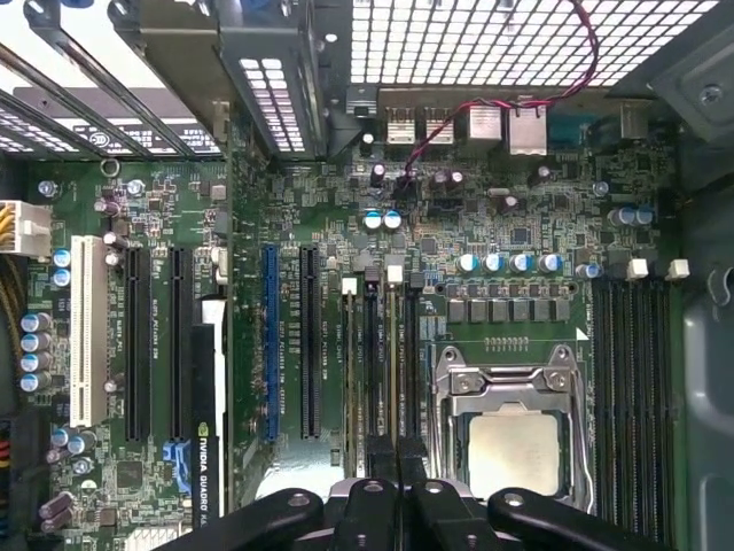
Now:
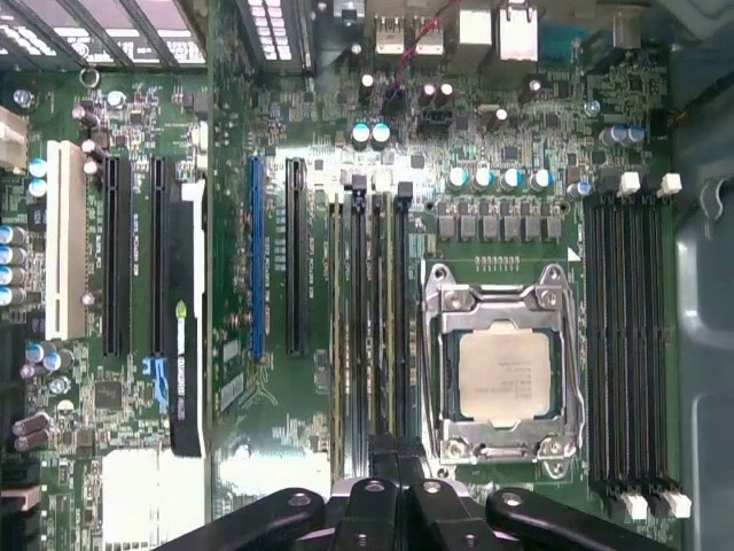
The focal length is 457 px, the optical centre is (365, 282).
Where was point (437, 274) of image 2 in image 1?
[447, 355]
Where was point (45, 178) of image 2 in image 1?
[69, 268]
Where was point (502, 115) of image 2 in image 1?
[512, 202]
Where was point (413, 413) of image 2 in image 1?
hidden
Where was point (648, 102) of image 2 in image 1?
[656, 181]
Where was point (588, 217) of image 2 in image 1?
[597, 298]
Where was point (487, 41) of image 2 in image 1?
[497, 136]
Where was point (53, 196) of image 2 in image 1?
[76, 287]
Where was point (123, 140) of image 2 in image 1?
[142, 227]
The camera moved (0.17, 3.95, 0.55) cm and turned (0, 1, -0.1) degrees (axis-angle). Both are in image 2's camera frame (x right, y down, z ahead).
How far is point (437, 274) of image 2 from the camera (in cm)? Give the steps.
In image 1: (447, 355)
Lens distortion: small
With the camera's turn undone = (447, 355) rotated by (0, -1, 0.1) degrees = (439, 355)
Disparity in y = 355 − 274 = 81 px
Pixels from centre = 355 − 282 = 73 px
Depth = (focal length × move down − pixels from centre × move ahead) ÷ disparity = (457 × 3.95 − 73 × 0.55) ÷ 81 = (1805.15 − 40.15) ÷ 81 = 1765 ÷ 81 = 21.8 cm
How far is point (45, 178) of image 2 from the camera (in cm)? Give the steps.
In image 1: (69, 268)
Lens distortion: small
With the camera's turn undone = (69, 268) rotated by (0, -1, 0.1) degrees = (58, 267)
Disparity in y = 267 − 178 = 89 px
Pixels from centre = 267 − 282 = -15 px
Depth = (focal length × move down − pixels from centre × move ahead) ÷ disparity = (457 × 3.95 − (-15) × 0.55) ÷ 89 = (1805.15 − (-8.25)) ÷ 89 = 1813.4 ÷ 89 = 20.4 cm
